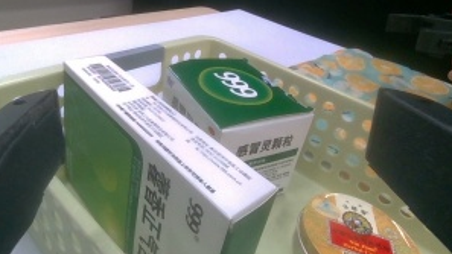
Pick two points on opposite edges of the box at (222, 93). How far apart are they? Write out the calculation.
Real span ≈ 10.8 cm
Opposite edges: (181, 62), (299, 151)
Apparent span = √((299 - 181)² + (151 - 62)²) = 148 px
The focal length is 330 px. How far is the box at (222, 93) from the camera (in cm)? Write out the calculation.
Depth = focal length × real span / apparent span = 330 × 10.8 / 148 = 24.1 cm
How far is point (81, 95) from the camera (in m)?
0.189
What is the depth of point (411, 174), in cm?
7.8
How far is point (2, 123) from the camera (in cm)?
7.1
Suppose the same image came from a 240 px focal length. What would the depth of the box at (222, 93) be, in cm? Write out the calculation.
Depth = focal length × real span / apparent span = 240 × 10.8 / 148 = 17.5 cm
